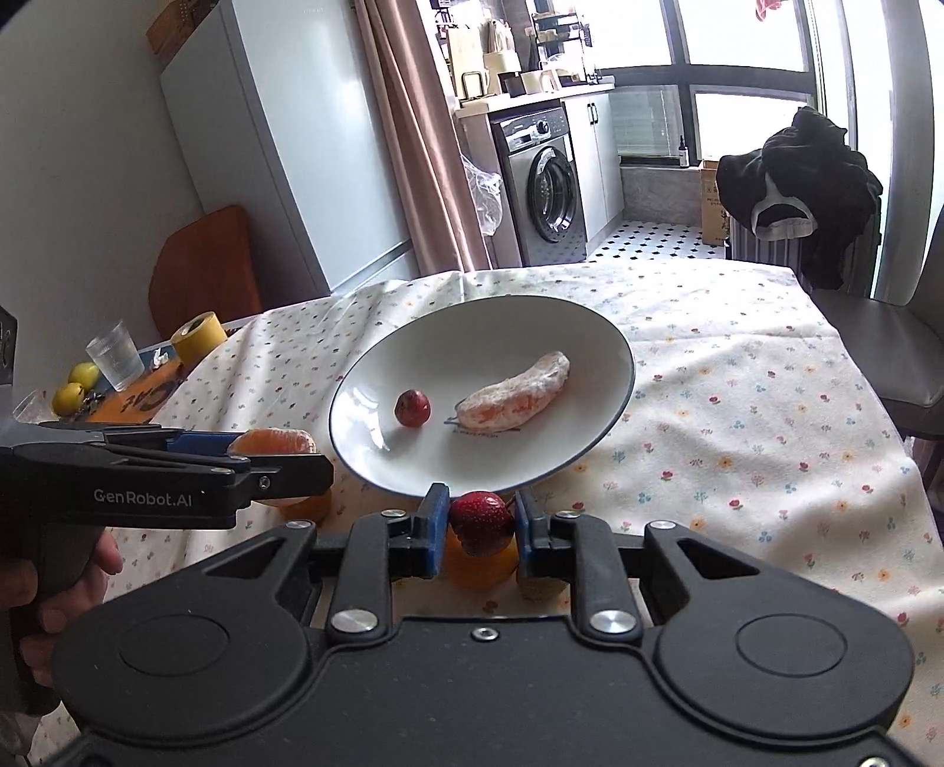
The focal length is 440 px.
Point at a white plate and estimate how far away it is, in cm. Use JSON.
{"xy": [457, 350], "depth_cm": 36.2}
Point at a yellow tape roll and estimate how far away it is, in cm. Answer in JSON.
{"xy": [194, 339], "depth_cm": 50.6}
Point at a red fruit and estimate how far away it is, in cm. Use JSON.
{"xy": [479, 517], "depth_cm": 12.2}
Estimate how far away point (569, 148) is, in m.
1.842
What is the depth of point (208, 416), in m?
0.406
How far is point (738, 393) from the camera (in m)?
0.269
